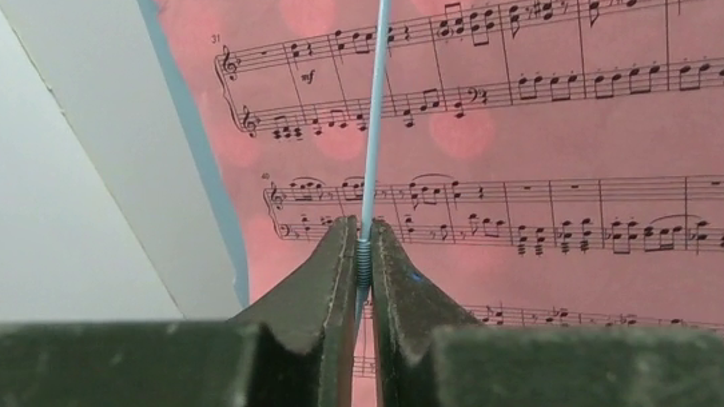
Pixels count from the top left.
Give the lateral move that would center the gripper on the page at (x=592, y=164). (Unit: cm) Answer in JSON. Use signs: + is left.
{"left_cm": -6.5}
How far does the hand need to go straight ahead to be even with the page at (x=592, y=164), in cm? Answer in JSON.
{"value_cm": 1.4}
